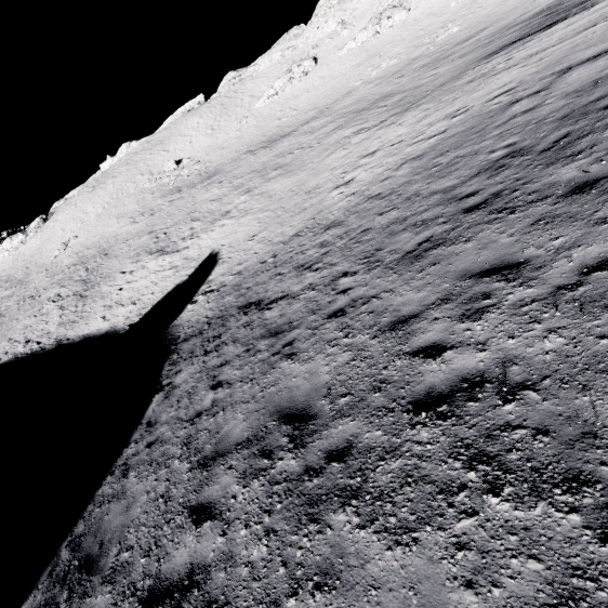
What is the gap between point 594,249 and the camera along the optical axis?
4.77 m

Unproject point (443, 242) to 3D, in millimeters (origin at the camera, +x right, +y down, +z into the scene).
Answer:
(3143, -1389, 7762)

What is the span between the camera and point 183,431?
805cm

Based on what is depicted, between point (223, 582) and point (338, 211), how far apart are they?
15.5m

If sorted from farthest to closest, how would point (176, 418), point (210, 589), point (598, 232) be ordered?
1. point (176, 418)
2. point (598, 232)
3. point (210, 589)

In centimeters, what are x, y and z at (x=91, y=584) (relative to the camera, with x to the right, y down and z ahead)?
(-321, 423, 531)

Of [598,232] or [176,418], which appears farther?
[176,418]

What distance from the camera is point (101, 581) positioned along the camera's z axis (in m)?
5.24

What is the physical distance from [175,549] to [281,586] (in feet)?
7.11

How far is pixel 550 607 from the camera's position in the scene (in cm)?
228

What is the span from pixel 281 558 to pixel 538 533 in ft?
8.20

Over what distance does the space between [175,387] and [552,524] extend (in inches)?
415

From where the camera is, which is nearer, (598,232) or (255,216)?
(598,232)

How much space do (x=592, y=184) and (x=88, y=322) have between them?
31906mm

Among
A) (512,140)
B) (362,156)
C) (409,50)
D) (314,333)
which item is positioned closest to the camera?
(314,333)

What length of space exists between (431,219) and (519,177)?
2166 mm

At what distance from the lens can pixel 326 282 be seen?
34.5 ft

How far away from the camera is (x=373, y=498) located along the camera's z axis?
3.70 m

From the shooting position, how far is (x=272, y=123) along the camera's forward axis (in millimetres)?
54191

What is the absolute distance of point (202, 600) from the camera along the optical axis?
389 centimetres

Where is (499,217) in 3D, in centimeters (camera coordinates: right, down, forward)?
(406, -179, 712)

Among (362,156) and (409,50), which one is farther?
(409,50)

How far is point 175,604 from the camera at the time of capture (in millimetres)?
4077
